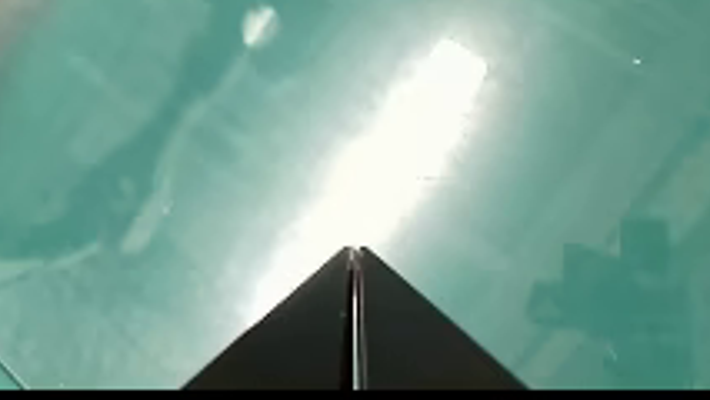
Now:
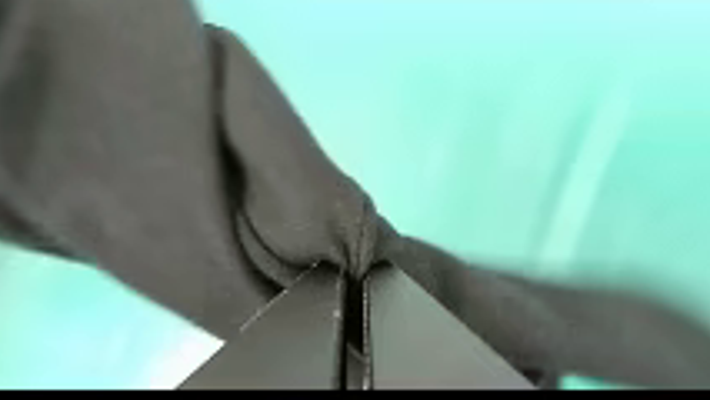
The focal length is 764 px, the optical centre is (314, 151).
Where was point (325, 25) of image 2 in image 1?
out of view
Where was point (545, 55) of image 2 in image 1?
out of view
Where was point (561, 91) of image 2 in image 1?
out of view
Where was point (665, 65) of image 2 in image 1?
out of view
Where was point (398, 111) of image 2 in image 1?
out of view
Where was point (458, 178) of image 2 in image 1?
out of view
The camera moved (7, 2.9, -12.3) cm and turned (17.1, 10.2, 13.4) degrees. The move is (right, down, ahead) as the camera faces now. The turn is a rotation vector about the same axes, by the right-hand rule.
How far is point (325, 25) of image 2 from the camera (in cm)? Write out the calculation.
Match in image 1: out of view, so can't triangulate
Estimated depth ≈ 52.7 cm
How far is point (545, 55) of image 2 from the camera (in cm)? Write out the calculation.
Match in image 1: out of view, so can't triangulate
Estimated depth ≈ 50.0 cm
